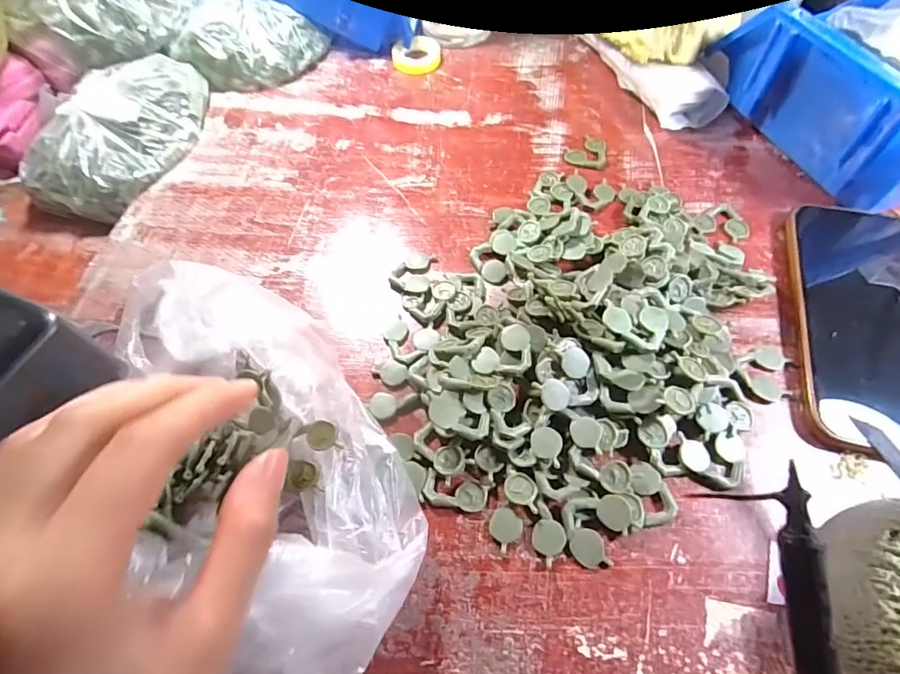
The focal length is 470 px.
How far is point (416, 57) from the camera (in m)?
0.417
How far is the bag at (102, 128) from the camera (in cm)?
36.4
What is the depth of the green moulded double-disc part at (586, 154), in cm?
35.6
